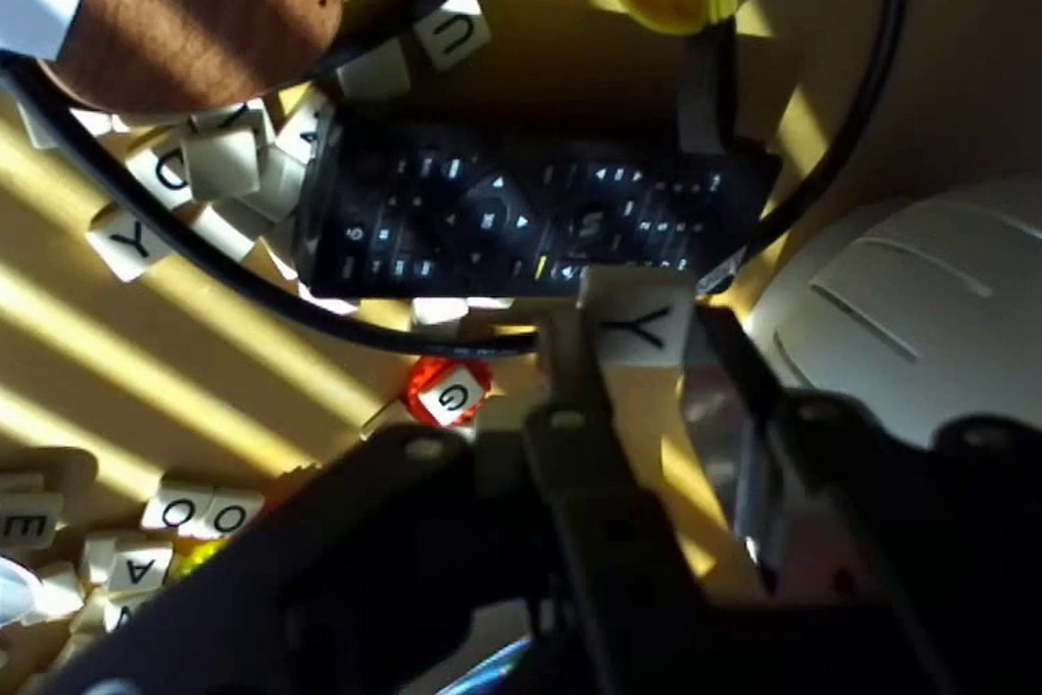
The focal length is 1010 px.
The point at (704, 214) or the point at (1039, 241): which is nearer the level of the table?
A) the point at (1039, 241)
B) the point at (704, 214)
B) the point at (704, 214)
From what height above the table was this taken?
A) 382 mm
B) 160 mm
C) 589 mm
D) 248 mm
D) 248 mm
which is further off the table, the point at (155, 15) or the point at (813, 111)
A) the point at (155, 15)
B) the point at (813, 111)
A) the point at (155, 15)
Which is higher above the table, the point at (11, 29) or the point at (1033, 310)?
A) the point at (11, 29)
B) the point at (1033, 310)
B) the point at (1033, 310)
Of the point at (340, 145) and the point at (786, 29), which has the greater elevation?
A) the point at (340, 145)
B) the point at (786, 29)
A) the point at (340, 145)
